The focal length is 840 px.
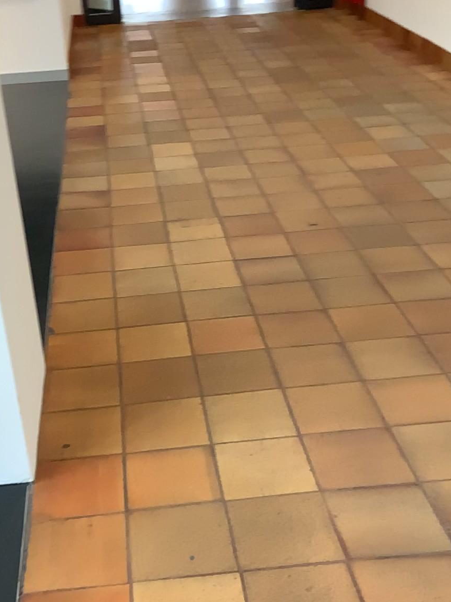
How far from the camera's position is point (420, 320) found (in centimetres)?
298

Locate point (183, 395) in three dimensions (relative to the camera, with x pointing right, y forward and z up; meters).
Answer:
(-0.13, 2.59, -0.29)

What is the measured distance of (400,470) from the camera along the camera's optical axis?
2.23 meters

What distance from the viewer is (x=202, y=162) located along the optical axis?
4.65 m

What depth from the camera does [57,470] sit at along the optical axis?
226cm

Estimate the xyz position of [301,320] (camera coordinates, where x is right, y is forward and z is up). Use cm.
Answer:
(27, 301, -7)

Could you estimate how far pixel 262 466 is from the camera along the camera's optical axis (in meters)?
2.26

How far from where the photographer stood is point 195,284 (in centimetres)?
329

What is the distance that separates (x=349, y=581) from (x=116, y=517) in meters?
0.60

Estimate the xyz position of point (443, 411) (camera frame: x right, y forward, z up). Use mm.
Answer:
(634, 2468, -321)

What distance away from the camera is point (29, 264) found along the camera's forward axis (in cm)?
345

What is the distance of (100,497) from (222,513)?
12.9 inches

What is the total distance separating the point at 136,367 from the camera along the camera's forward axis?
274 cm

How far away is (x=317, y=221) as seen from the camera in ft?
12.7
